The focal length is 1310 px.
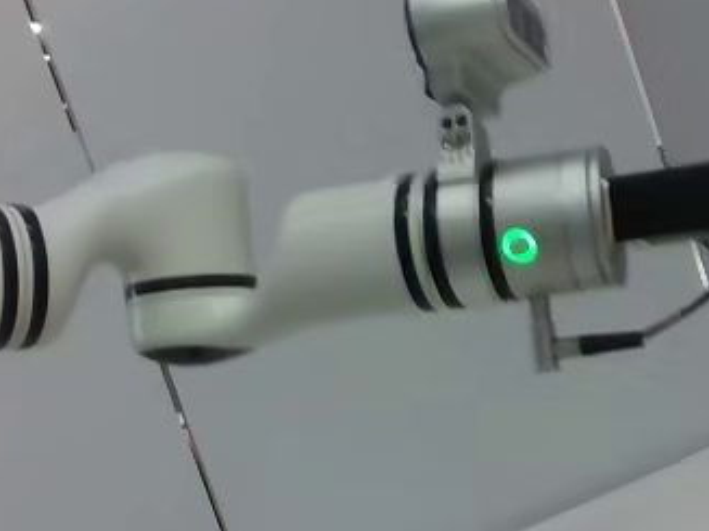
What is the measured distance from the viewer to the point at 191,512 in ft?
2.93

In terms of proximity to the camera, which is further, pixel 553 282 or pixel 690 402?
pixel 690 402

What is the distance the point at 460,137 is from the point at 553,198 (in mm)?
52

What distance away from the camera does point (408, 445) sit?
93.3 centimetres

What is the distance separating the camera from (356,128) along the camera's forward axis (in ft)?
3.04

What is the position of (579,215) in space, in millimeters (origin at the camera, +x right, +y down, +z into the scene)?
(89, -20, 516)

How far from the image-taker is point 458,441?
0.94 m

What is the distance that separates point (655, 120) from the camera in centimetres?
98.2

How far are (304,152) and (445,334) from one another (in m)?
0.17

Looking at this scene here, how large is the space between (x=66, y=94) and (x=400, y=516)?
36.9cm

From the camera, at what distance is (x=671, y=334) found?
0.99m

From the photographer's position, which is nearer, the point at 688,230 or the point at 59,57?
the point at 688,230

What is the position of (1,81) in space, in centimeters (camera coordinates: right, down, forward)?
(-22.5, -11.8, 85.8)

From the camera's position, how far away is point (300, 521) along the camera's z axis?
912 mm

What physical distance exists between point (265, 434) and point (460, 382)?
5.76 inches

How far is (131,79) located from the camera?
88.5 centimetres

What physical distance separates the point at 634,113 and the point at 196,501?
0.43 meters

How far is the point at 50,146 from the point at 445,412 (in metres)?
0.33

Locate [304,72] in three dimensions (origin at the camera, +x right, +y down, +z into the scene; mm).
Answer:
(-34, -134, 915)

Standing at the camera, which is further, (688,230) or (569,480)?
(569,480)

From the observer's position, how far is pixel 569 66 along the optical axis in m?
0.97
